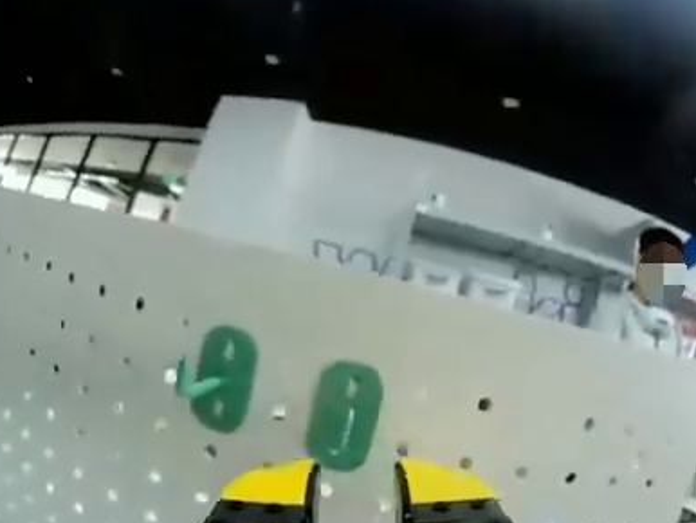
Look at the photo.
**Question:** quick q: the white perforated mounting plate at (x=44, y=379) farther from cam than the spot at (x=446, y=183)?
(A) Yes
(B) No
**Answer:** (B) No

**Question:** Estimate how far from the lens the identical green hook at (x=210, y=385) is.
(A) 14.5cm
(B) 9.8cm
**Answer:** (A) 14.5cm

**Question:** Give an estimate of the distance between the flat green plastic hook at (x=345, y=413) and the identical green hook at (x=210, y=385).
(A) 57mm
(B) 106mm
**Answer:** (A) 57mm

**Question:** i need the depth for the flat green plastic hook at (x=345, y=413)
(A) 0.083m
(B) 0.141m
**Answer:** (B) 0.141m

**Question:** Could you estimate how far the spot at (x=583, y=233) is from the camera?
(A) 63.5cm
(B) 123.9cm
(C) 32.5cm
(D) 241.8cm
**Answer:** (D) 241.8cm

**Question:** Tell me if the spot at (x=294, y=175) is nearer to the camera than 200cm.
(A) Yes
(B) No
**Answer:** (B) No

